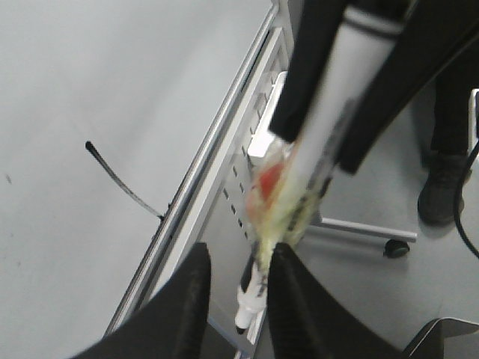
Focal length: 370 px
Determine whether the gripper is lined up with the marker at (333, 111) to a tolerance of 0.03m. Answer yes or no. no
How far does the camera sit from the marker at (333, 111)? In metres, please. Approximately 0.101m.
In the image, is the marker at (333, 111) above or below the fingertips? Above.
